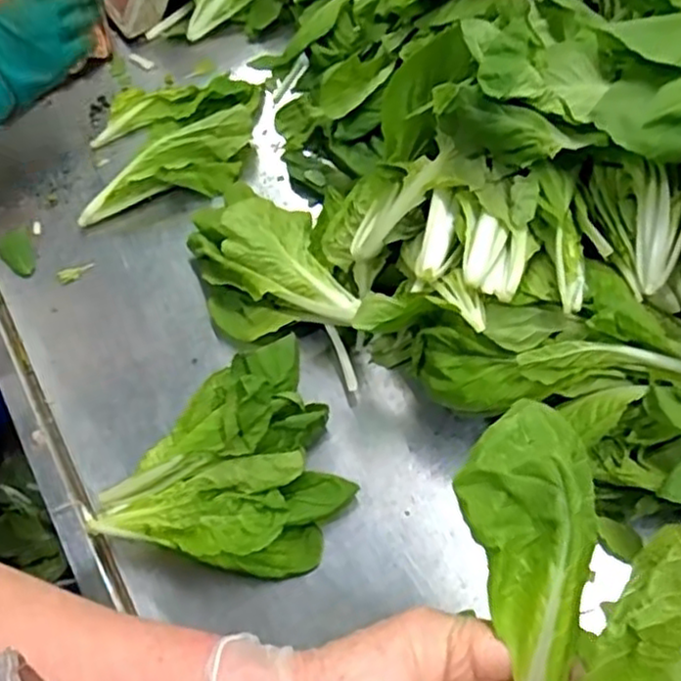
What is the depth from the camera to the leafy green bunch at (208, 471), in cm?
51.1
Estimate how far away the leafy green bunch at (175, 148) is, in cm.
71.3
